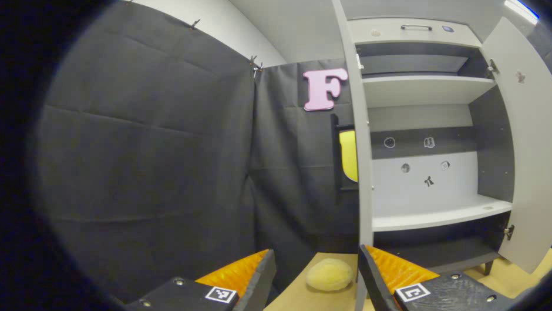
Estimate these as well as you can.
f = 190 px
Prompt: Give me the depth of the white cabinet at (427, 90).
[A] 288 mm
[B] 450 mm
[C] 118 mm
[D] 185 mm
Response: [B]

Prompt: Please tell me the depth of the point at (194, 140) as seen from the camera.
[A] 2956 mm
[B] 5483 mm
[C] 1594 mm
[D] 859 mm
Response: [D]

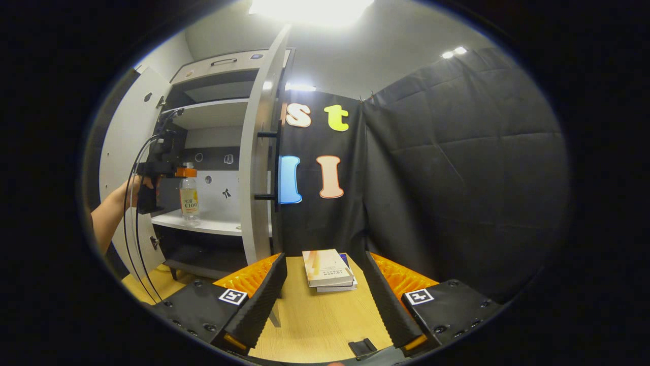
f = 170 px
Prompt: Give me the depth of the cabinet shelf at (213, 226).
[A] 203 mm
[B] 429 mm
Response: [B]

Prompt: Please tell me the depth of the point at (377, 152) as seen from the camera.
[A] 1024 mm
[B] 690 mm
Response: [A]

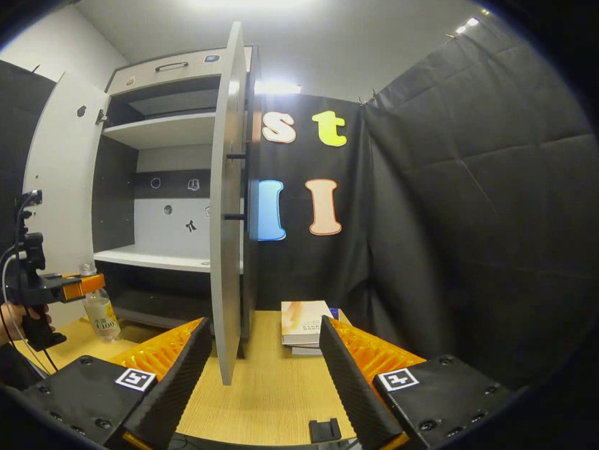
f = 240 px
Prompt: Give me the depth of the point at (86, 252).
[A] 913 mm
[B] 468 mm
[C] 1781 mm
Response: [B]

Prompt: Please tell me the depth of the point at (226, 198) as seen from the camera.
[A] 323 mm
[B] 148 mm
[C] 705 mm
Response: [A]

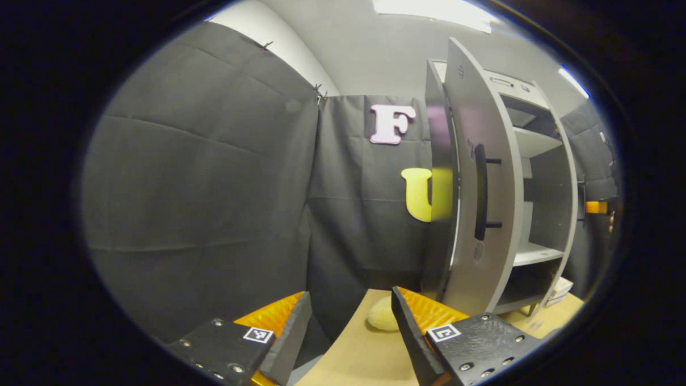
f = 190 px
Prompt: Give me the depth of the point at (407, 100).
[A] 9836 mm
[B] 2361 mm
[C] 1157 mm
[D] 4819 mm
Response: [C]

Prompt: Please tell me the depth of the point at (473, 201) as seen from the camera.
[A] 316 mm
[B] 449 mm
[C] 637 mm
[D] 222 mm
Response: [A]

